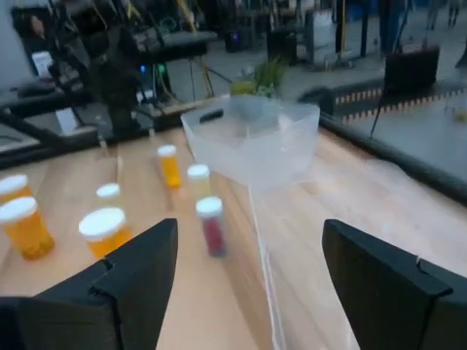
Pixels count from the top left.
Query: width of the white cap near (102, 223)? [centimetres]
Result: Side to side, the width of the white cap near (102, 223) is about 4.2 cm.
